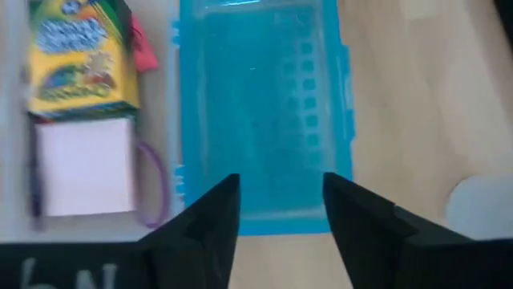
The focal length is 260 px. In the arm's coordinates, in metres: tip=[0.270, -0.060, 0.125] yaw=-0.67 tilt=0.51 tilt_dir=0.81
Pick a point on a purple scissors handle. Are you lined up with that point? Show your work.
Purple scissors handle: at (154, 189)
Going straight down, the gripper lands at: (260, 186)
Offset right in the image ≈ -0.094 m
Offset up in the image ≈ -0.003 m
Image right, in the arm's axes = (cos(yaw), sin(yaw)) = (cos(-0.67), sin(-0.67)) = (0.784, -0.621)
Image up, in the arm's axes = (-sin(yaw), cos(yaw)) = (0.621, 0.784)
Move = offset right × image right + offset up × image up = -0.094 × (0.784, -0.621) + (-0.003) × (0.621, 0.784) = (-0.076, 0.056) m
Goal = tip + move = (0.270, -0.060) + (-0.076, 0.056) = (0.194, -0.004) m
Distance to move = √((-0.076)² + 0.056²) = 0.094 m
Lined up (within 0.02 m)? 0.094 ≥ 0.02, so no
